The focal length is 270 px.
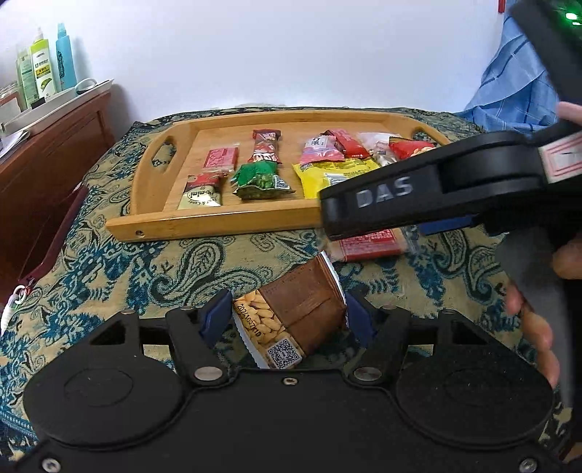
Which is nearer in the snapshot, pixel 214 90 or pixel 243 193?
pixel 243 193

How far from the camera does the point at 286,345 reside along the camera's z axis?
0.13 metres

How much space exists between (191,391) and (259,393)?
0.02 metres

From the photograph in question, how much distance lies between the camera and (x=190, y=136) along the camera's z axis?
0.36 m

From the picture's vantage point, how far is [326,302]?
0.470 ft

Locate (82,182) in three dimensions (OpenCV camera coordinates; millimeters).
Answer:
(-337, -76, 341)

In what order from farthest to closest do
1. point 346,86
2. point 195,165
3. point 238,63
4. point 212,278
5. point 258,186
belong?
point 346,86
point 238,63
point 195,165
point 258,186
point 212,278

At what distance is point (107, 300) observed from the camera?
0.570 ft

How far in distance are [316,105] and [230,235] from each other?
49.9cm

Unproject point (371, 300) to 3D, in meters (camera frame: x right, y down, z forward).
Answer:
(0.057, 0.049, 0.177)

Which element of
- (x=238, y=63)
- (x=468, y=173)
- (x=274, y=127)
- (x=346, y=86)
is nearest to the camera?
(x=468, y=173)

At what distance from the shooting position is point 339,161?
10.65 inches

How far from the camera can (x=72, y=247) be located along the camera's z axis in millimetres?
220

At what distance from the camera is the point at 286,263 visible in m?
0.20

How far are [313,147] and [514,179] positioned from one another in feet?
0.76

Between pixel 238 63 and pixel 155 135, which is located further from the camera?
pixel 238 63

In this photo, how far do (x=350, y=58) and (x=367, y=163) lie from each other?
0.42 metres

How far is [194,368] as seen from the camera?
62mm

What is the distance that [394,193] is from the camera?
0.09 m

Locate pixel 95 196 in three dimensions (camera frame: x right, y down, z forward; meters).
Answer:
(-0.261, -0.045, 0.294)

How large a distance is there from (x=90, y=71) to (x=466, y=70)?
996mm

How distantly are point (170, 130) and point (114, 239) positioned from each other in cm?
17.6
